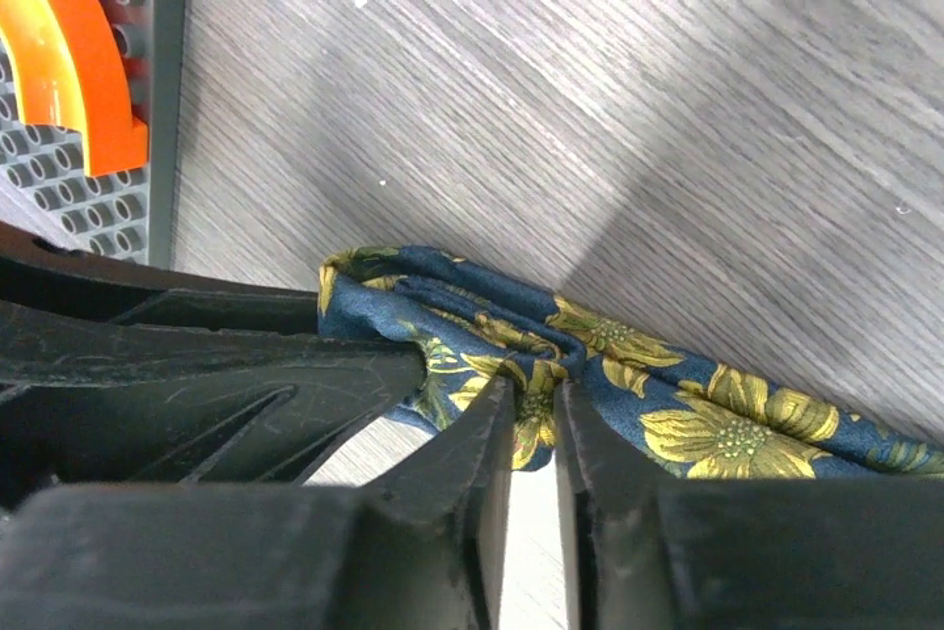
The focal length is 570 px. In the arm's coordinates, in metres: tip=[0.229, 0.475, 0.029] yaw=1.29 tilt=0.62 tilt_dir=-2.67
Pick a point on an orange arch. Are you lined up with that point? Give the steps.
Orange arch: at (54, 32)
Where the gripper would land if lowered straight down: (557, 364)
Gap right in the image ≈ -0.139 m
Gap up in the image ≈ 0.087 m
Image right, in the arm's axes = (cos(yaw), sin(yaw)) = (cos(1.29), sin(1.29)) = (0.277, 0.961)
Image up, in the arm's axes = (-sin(yaw), cos(yaw)) = (-0.961, 0.277)
Move = gap right · image right + gap up · image up = -0.139 · (0.277, 0.961) + 0.087 · (-0.961, 0.277) = (-0.122, -0.109) m
Goal = tip + move = (0.229, 0.475) + (-0.122, -0.109) = (0.107, 0.366) m
Distance to move = √((-0.122)² + (-0.109)²) = 0.164 m
Lined up (within 0.02 m)? 0.164 ≥ 0.02, so no
